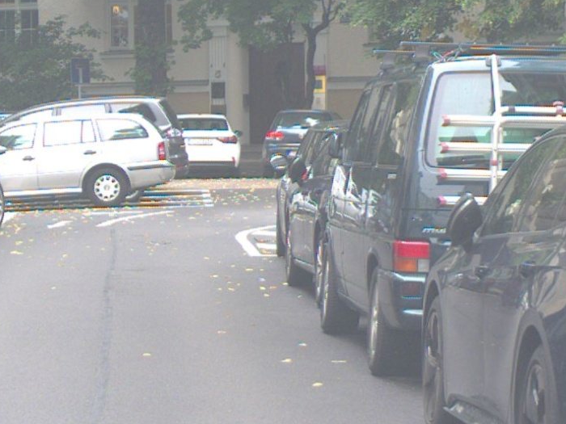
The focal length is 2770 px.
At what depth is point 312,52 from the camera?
62262mm

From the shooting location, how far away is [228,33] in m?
70.5

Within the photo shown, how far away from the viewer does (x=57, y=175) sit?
42364mm

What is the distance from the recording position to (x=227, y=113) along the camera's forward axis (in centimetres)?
5901

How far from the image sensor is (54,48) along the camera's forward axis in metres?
64.6

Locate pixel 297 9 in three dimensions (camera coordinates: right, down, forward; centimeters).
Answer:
(31, -436, 5998)

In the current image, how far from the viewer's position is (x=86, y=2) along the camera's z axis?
72.4 meters

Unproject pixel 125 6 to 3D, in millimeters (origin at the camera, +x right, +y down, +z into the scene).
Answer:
(-4076, -5303, 71862)

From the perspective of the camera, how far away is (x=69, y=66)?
64617 millimetres

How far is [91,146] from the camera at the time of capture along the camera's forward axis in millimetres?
42330

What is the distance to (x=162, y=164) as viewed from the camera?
4246cm
